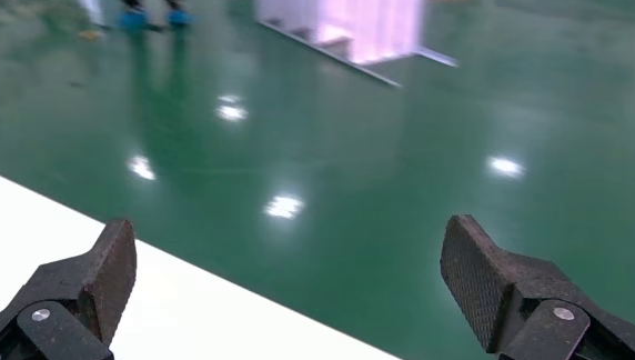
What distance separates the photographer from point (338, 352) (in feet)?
1.58

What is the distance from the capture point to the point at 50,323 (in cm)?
8.9

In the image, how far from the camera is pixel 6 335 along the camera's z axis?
8.9 centimetres

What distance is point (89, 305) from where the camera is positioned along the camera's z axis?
0.342 ft

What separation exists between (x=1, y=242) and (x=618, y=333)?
0.71 meters

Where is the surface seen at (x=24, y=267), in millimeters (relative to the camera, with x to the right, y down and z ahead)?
(-374, 111, 574)

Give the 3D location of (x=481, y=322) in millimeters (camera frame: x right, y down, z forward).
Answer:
(42, 38, 130)

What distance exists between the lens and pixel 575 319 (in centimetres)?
10.1

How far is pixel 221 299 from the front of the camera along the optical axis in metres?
0.54

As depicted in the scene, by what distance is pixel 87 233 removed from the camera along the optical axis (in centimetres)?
62.2

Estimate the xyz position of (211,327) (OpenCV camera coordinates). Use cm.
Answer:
(-11.5, 15.9, 50.4)

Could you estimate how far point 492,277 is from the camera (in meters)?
0.12

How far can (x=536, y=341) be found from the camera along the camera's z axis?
0.306 ft
